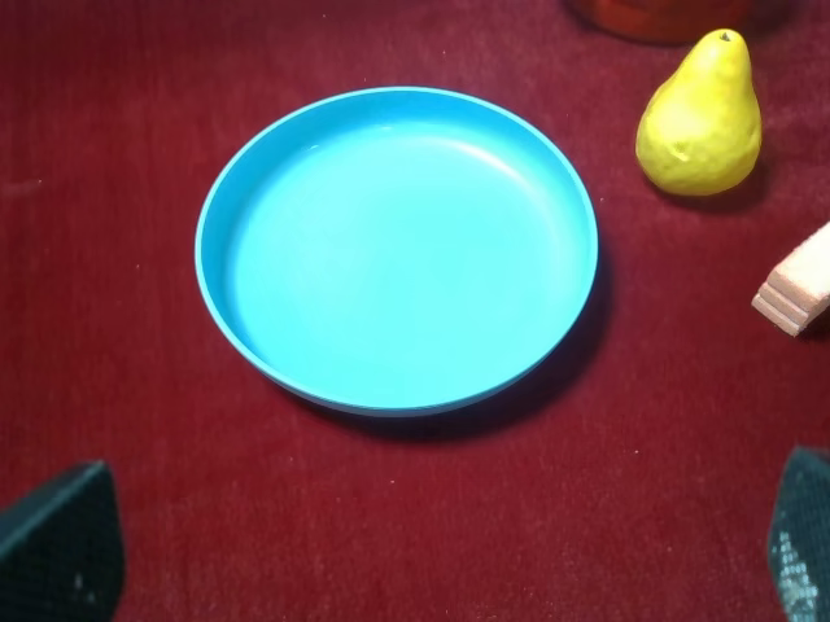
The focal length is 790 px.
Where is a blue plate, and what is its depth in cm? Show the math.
Position in the image: (396, 242)
Endpoints: (196, 252), (597, 252)
Apparent size = 597 - 196 = 401 px
Physical size ~ 20.7 cm
Distance = focal length * physical size / apparent size = 790 * 20.7 / 401 = 40.8 cm
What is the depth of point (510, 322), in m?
0.414
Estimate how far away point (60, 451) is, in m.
0.389
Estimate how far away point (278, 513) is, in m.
0.369
